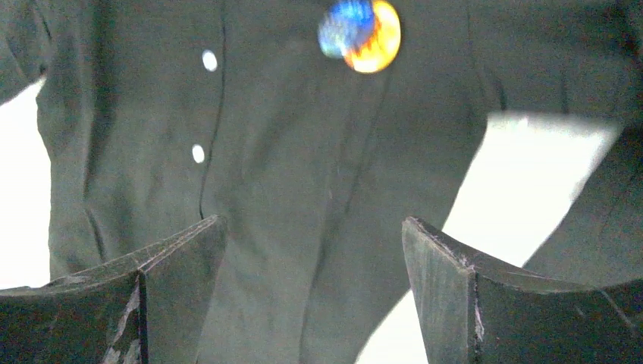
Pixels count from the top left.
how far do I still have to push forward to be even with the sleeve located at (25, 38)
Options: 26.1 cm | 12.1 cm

26.1 cm

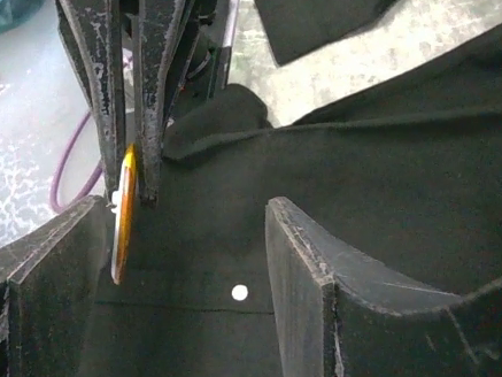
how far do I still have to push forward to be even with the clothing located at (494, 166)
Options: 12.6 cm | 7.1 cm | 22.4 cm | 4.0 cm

12.6 cm

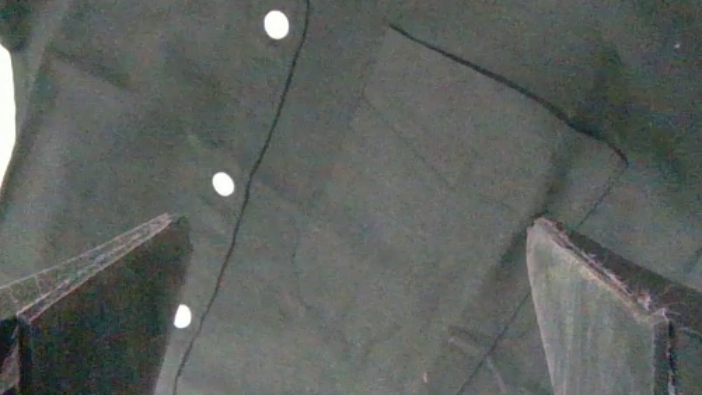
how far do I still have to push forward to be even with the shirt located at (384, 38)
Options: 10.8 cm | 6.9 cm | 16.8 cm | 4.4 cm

10.8 cm

